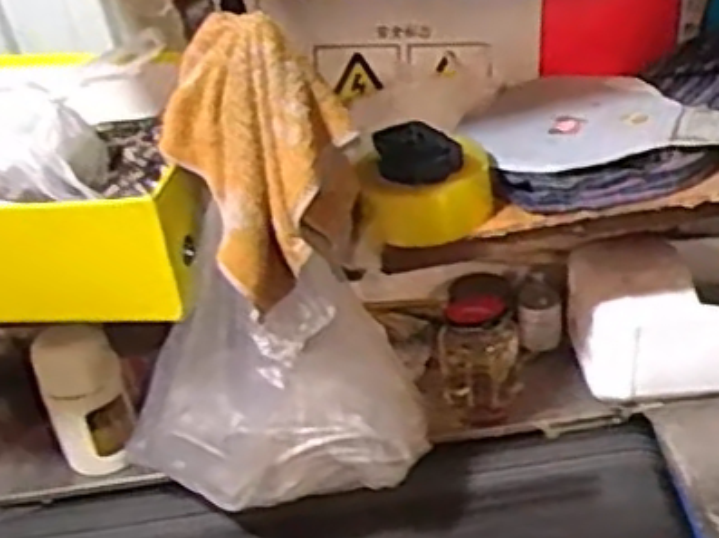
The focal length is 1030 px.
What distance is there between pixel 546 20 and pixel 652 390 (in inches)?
16.26

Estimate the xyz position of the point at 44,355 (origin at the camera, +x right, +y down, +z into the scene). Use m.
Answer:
(-0.290, 0.082, 1.032)

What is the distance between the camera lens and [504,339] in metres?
1.061

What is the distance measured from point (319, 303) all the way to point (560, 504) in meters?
0.350

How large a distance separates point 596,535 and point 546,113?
0.414 meters

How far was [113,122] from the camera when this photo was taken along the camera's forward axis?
974 mm

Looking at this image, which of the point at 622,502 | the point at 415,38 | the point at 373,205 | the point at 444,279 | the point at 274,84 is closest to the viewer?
the point at 274,84

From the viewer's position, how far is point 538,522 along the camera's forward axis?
38.80 inches

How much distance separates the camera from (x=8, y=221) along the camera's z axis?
79.6cm

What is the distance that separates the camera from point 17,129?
92.2cm

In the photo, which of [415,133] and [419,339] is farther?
[419,339]

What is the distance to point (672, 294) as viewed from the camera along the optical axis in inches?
39.59

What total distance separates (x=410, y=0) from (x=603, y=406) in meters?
0.471

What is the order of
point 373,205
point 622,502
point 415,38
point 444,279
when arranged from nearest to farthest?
point 373,205 → point 622,502 → point 415,38 → point 444,279

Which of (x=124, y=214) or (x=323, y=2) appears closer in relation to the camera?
(x=124, y=214)

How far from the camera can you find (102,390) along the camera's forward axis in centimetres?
107.2

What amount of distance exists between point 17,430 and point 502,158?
59.1cm

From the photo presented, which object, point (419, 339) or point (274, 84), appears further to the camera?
point (419, 339)

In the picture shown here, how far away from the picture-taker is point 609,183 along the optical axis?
90.5cm

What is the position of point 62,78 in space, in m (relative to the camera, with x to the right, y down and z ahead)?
(-0.260, -0.170, 0.981)

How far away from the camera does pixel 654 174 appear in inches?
35.55

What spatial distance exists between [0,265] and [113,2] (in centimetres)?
37.5

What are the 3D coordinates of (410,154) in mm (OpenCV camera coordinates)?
(48, -105, 950)
